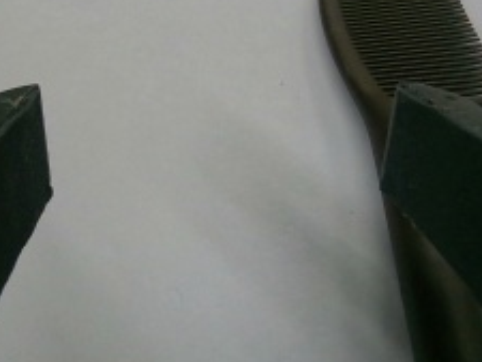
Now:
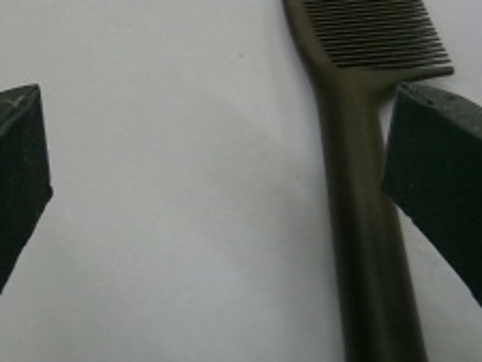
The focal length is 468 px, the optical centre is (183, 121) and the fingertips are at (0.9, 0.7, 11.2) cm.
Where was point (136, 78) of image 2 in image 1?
[170, 105]
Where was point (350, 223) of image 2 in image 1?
[414, 255]
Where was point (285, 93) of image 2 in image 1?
[332, 121]
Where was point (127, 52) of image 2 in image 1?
[160, 78]
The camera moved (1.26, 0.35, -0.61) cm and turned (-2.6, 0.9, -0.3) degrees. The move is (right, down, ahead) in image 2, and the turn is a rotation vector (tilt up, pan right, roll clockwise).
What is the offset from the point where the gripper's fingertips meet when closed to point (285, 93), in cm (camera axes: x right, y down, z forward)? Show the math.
In image 1: (332, 121)
Lens distortion: small
With the camera's turn undone = (332, 121) rotated by (2.6, -0.9, 0.3) degrees = (324, 101)
Parallax in x = 324 − 285 = 39 px
Pixels from centre = 324 − 183 = 141 px
Depth = (focal length × move right − pixels from centre × move ahead) / parallax = (468 × 1.26 − 141 × (-0.61)) / 39 = (589.68 − (-86.01)) / 39 = 675.69 / 39 = 17.3 cm
Right of the camera = (x − centre x) × depth / focal length = (285 − 183) × 17.3 / 468 = 3.8 cm
Down from the camera = (y − centre y) × depth / focal length = (93 − 121) × 17.3 / 468 = -1.0 cm
From the fingertips = (right, down, depth) − fingertips = (3.8, -1.0, 17.3) − (0.9, 0.7, 11.2) = (2.9, -1.7, 6.1) cm
Would closing now pinch that exact spot? no
